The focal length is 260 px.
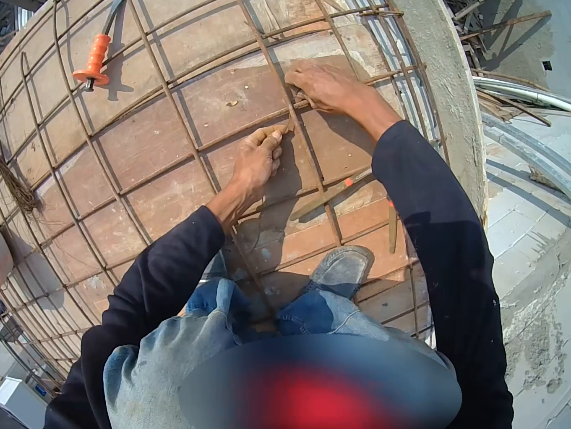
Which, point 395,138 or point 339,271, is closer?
point 395,138

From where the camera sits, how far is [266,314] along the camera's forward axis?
56.3 centimetres

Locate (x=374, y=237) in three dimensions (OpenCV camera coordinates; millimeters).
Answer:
(193, 51, 538)

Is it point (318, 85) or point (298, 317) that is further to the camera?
point (298, 317)

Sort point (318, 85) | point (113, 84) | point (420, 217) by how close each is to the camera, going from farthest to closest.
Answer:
point (113, 84)
point (318, 85)
point (420, 217)

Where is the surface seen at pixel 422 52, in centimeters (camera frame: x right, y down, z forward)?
(28.1, -31.6, 38.5)

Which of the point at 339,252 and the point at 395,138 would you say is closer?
the point at 395,138

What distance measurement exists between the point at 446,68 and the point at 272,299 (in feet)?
1.951

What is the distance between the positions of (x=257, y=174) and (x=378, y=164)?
0.168 metres

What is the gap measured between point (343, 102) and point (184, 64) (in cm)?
28.7

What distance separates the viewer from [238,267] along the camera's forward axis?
1.688 ft

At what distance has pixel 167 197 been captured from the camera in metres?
0.453

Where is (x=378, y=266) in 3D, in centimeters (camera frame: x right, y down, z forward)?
(21.5, 11.7, 55.8)

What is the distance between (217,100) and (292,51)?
0.162 meters

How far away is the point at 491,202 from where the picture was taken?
1.269 meters

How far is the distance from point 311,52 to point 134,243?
1.682ft

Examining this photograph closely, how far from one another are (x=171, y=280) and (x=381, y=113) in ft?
1.111

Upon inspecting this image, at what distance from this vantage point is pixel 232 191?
13.92 inches

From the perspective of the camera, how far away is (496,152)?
1.849 metres

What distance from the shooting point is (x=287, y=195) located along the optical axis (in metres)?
0.475

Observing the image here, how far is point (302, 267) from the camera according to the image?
0.540 metres

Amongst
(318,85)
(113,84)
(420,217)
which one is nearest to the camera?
(420,217)

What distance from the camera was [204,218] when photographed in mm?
332
